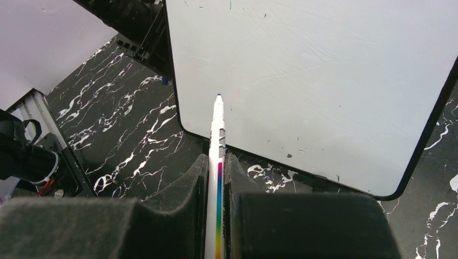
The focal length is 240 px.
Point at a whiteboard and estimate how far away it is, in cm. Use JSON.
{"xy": [327, 70], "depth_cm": 21.8}
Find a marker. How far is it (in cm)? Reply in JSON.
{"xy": [215, 230], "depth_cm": 10.3}
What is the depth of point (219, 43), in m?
0.27
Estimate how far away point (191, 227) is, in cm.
7.2
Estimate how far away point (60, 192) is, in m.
0.41
